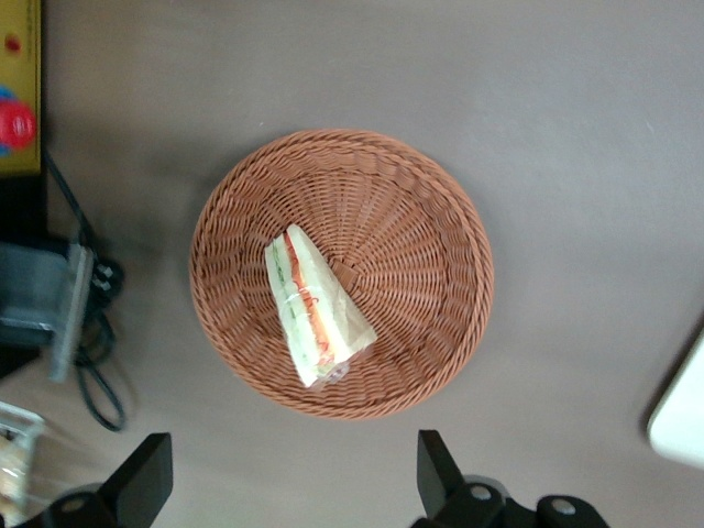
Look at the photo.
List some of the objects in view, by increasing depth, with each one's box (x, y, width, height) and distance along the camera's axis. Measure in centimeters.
wrapped sandwich: [265, 226, 112, 161]; 36.9 cm
brown wicker basket: [190, 130, 303, 289]; 43.1 cm
white plastic object: [648, 331, 56, 138]; 46.9 cm

